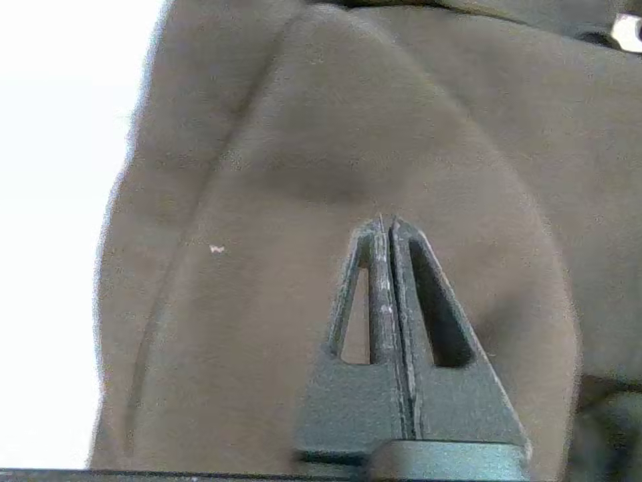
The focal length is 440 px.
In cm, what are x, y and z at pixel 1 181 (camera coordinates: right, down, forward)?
(-12.1, -2.2, 17.3)

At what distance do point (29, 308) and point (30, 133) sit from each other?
0.069 m

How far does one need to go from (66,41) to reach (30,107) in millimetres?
28

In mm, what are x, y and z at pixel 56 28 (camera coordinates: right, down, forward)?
(-98, -79, 169)

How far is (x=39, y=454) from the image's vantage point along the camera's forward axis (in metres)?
0.185

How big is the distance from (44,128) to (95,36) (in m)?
0.040

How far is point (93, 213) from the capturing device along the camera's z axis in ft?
0.598

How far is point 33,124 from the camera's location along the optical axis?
17.3cm

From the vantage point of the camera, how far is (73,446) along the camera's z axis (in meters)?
0.188

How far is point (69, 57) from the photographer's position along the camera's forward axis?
17.2 centimetres

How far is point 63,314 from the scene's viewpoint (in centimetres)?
18.4

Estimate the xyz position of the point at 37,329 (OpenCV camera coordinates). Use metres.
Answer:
(-0.114, 0.036, 0.182)

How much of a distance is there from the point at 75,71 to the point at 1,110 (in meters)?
0.030

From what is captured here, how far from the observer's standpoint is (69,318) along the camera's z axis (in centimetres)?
18.4

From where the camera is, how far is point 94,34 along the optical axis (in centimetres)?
17.3

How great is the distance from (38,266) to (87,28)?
0.309 feet

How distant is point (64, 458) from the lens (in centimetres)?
18.7
